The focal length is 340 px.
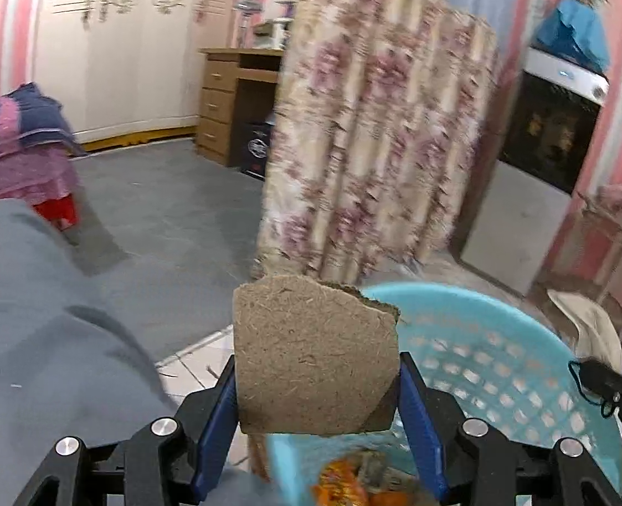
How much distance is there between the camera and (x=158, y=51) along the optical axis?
6.745ft

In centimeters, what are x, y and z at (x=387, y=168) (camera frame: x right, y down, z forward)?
(21.1, -23.6, 91.1)

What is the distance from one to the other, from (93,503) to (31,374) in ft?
0.472

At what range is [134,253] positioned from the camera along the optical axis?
3.663ft

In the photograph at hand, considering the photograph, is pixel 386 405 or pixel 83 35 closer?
pixel 386 405

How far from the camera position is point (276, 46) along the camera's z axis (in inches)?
73.81

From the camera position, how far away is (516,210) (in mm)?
1197

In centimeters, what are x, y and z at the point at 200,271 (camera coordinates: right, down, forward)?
(-36.7, 5.9, 109.5)

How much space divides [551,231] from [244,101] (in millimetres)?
1727

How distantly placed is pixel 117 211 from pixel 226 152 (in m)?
0.834

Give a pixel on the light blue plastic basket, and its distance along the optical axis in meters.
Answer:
[512, 357], 0.258 meters

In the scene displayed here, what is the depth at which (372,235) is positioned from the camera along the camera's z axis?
1009 millimetres

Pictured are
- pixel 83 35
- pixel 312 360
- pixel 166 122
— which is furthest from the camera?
pixel 166 122

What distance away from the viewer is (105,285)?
944mm

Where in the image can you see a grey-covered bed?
[14, 324]

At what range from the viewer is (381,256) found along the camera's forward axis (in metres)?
1.099

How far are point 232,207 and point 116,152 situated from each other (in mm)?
1276

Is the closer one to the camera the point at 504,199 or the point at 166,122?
the point at 504,199

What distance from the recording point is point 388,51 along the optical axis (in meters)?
0.673
